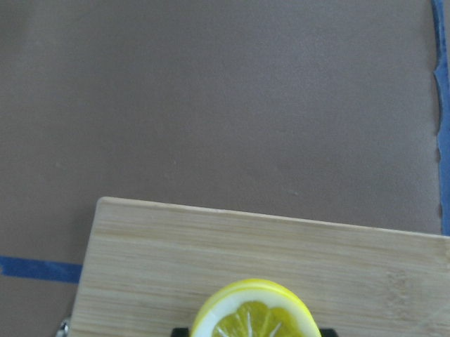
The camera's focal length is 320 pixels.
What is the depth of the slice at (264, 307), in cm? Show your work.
True span ≈ 4.1 cm
Endpoints: (202, 307), (306, 307)
Span in pixels = 306 - 202 = 104 px
Distance from the camera = focal length * true span / span in pixels = 320 * 4.1 / 104 = 12.6 cm
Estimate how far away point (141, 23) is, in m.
0.220
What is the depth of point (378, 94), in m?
0.205
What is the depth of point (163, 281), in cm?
16.2
